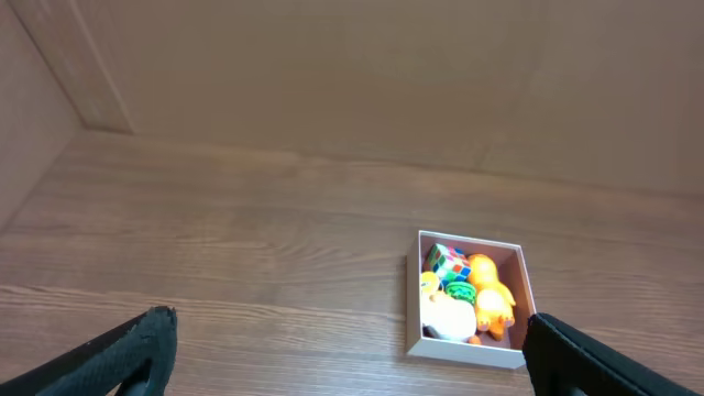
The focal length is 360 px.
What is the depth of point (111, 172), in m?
0.735
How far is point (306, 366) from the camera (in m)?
0.563
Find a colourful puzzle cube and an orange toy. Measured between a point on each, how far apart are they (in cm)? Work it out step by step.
Colourful puzzle cube: pixel (448, 263), depth: about 62.0 cm
Orange toy: pixel (495, 297), depth: about 60.1 cm
Offset in the image plane: about 9.3 cm
Depth offset = 62.0 - 60.1 = 1.9 cm
Distance = sqrt(offset in the image plane^2 + depth offset^2) = sqrt(9.3^2 + 1.9^2) = 9.5 cm
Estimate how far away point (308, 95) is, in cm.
72.3
